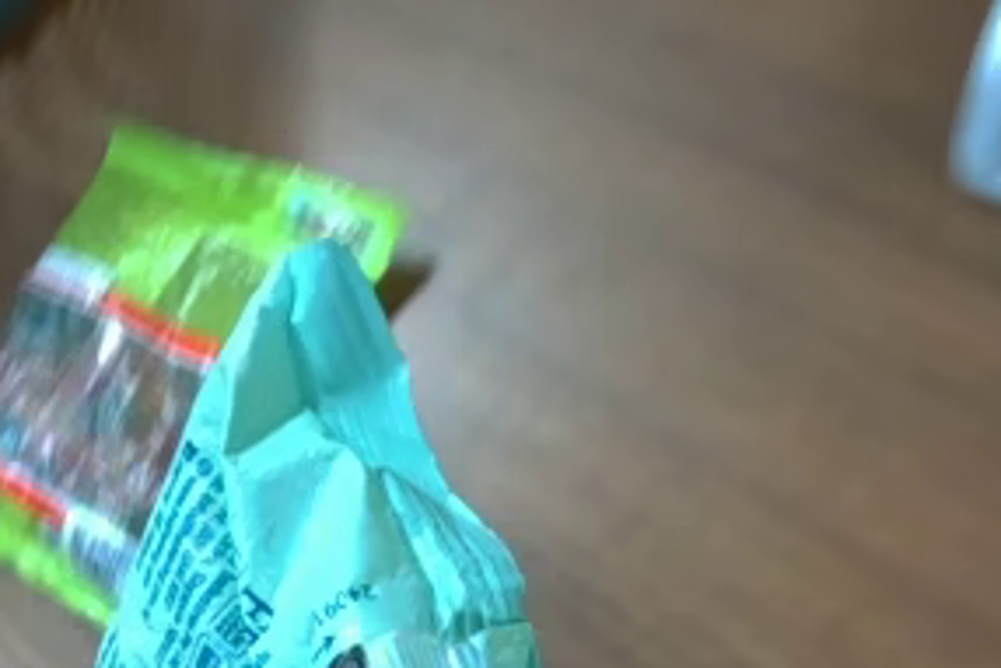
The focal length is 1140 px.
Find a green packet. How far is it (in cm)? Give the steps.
Location: (36, 459)
Edge pixels: (5, 564), (274, 163)
Size in pixels = sqrt((274 - 5)^2 + (564 - 163)^2) = 483 px
True size: about 17.6 cm
Distance = focal length * true size / size in pixels = 1140 * 17.6 / 483 = 41.5 cm
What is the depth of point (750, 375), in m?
0.371
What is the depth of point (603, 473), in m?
0.371
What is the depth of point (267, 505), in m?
0.107
